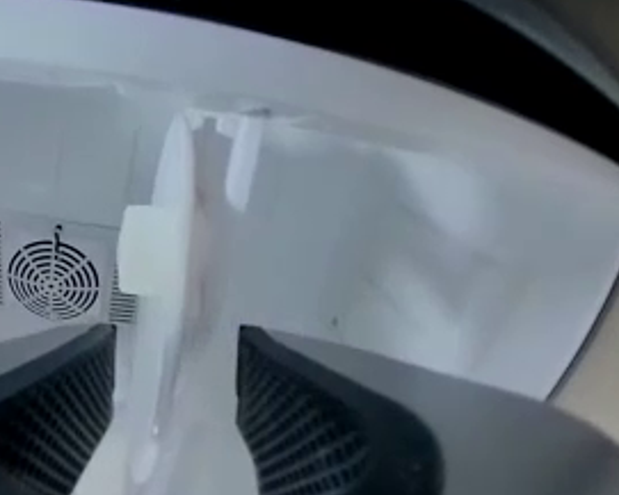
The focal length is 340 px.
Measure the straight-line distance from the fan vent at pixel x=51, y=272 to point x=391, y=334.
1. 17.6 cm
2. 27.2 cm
2. 27.2 cm
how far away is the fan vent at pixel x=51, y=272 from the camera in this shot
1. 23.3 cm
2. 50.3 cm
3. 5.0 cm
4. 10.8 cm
1. 23.3 cm
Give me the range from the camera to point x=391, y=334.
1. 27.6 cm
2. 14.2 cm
1. 27.6 cm
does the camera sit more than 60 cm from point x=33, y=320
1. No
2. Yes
1. No
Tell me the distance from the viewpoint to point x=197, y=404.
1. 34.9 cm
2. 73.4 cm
1. 34.9 cm
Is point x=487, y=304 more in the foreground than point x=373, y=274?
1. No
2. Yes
2. Yes
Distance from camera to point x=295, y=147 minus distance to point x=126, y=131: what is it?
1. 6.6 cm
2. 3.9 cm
1. 6.6 cm
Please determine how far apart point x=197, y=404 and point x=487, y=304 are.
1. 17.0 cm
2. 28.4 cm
2. 28.4 cm
